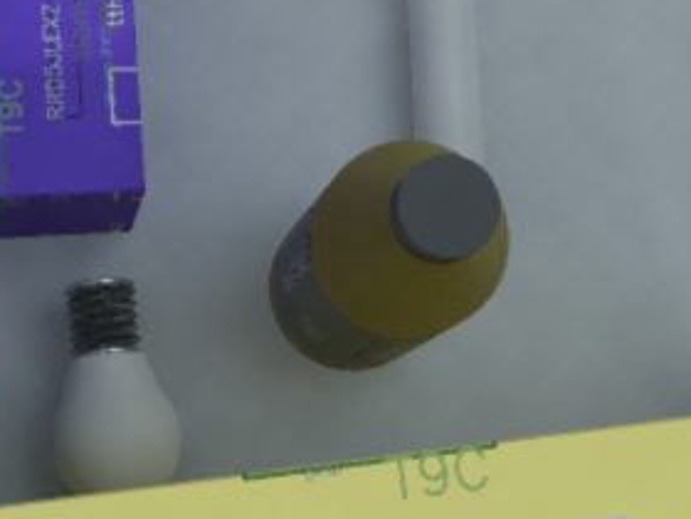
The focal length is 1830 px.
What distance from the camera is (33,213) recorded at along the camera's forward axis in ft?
2.024

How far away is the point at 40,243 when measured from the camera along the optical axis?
0.661 meters

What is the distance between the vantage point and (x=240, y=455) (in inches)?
26.02

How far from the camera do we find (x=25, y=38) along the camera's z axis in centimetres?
59.5

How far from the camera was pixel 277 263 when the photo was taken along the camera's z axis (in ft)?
2.146
